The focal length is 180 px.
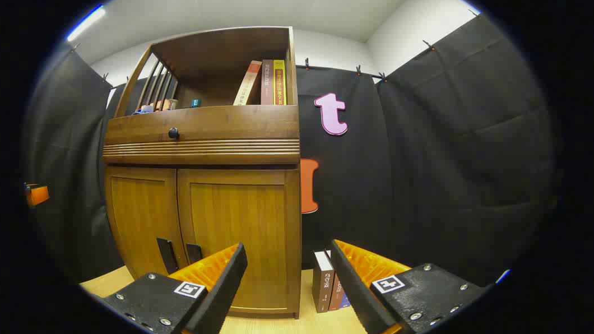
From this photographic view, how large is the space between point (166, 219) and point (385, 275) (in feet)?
1.55

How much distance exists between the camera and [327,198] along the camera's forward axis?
91.3cm

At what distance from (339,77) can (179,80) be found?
1011 mm

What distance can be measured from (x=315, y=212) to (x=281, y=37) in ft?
3.03

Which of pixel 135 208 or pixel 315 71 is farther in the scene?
pixel 315 71

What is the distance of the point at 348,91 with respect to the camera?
1.03 m

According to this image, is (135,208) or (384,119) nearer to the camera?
(135,208)

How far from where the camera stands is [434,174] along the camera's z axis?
0.70 meters

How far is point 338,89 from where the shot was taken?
1.02 metres

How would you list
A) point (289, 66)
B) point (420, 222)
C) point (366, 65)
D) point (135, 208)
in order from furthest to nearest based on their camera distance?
point (366, 65), point (420, 222), point (289, 66), point (135, 208)

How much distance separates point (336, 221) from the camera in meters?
0.91

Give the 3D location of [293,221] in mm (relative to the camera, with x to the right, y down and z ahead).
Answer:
(-5, 140, 388)

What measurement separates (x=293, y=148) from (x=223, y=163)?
0.509 feet

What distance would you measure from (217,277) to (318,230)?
0.87 m

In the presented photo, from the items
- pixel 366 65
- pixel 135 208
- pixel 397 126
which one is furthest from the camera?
pixel 366 65

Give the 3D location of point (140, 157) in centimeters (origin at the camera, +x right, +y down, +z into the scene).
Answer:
(-38.1, -2.1, 31.4)

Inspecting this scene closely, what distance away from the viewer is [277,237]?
38.1 cm

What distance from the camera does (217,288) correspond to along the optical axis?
0.07 metres

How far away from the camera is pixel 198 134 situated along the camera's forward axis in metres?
0.35

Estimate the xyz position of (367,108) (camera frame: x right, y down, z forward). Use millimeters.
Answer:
(451, -410, 1016)

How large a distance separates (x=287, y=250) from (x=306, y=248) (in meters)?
0.56

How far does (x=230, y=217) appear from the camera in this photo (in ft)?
1.21
